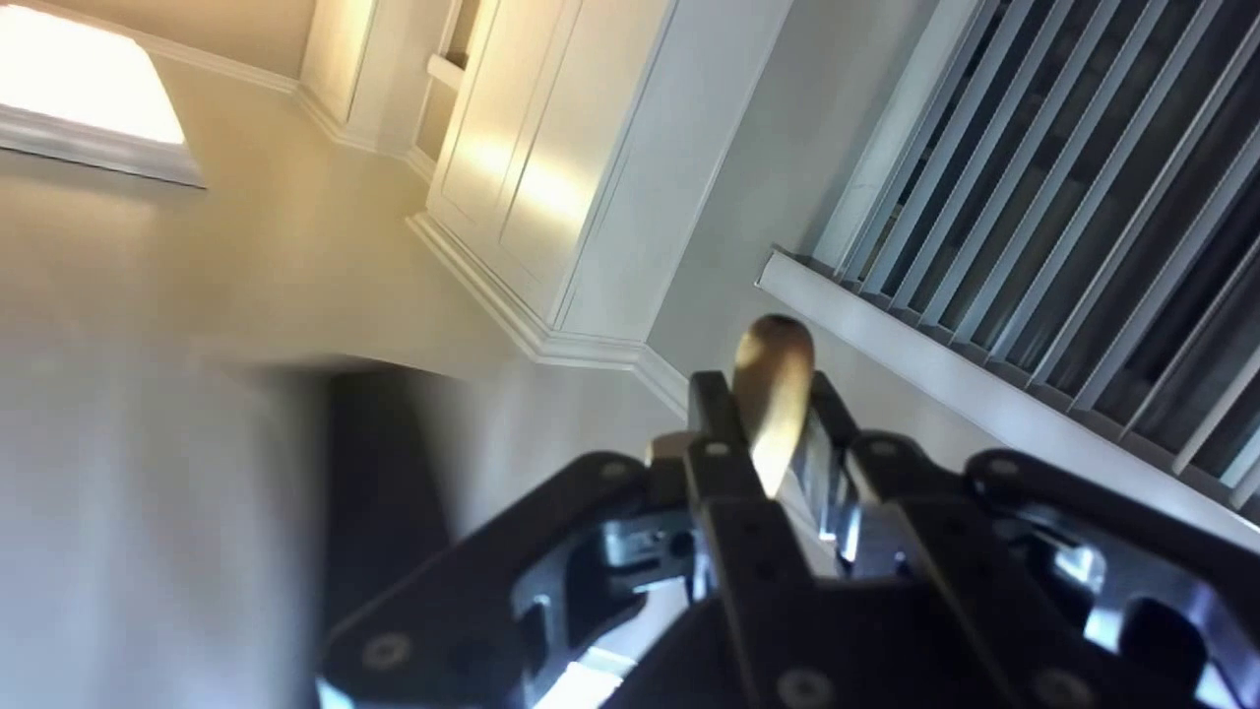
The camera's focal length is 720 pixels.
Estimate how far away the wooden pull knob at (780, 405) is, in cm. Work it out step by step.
Physical size ~ 1.6 cm
Endpoints: (736, 398), (808, 410)
Size in the image = sqrt((808 - 736)**2 + (410 - 398)**2) = 73 px
Depth = focal length * physical size / size in the image = 720 * 1.6 / 73 = 15.8 cm
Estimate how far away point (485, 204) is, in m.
2.093
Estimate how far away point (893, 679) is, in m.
0.081
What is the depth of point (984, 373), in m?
1.343
